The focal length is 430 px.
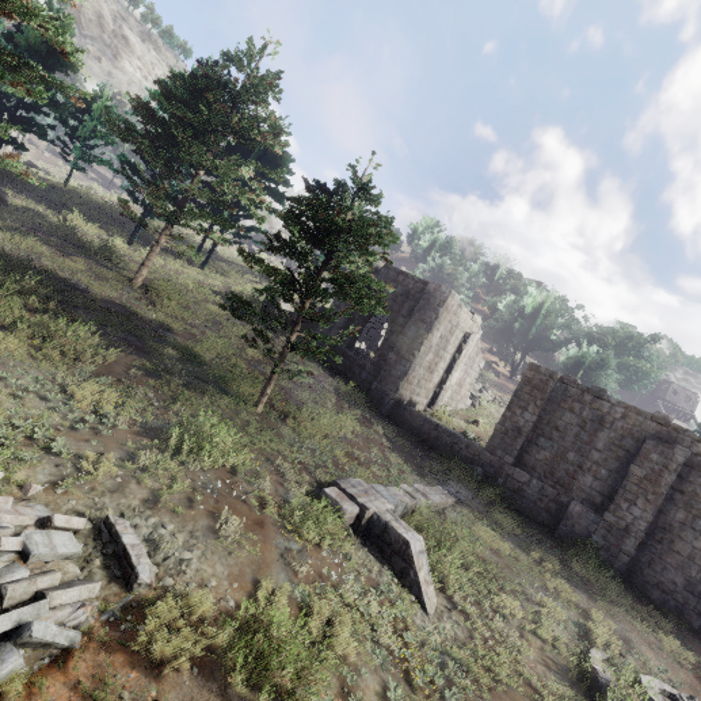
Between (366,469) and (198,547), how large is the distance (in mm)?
7005

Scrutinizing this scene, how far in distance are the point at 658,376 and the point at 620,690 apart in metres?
52.9

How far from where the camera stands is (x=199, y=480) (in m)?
8.62

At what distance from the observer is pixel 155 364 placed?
41.8ft

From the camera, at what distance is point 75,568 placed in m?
5.81

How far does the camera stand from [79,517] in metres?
6.63

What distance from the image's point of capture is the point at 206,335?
17.4 meters

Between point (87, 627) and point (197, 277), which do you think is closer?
point (87, 627)

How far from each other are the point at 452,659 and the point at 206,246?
139 feet

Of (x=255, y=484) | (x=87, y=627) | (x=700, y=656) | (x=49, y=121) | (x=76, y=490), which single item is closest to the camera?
(x=87, y=627)

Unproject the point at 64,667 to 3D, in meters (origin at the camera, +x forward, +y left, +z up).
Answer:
(4.75, 3.08, -3.44)

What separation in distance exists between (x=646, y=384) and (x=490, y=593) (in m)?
51.8

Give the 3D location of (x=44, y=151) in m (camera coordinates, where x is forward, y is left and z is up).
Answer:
(69.87, 47.06, 30.63)

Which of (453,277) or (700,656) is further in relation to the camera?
(453,277)

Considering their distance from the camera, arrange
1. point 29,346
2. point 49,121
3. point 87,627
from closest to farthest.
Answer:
point 87,627, point 29,346, point 49,121

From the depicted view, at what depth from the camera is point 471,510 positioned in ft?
49.4

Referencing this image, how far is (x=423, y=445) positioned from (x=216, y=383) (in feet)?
32.8

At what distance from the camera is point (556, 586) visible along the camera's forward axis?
41.2ft

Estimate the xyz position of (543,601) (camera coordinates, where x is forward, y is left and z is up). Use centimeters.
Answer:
(1133, -522, -679)

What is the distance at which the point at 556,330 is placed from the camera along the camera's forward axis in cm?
5424

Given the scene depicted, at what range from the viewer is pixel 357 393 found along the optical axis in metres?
19.6

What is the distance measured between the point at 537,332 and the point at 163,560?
56841mm

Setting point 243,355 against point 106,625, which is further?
point 243,355
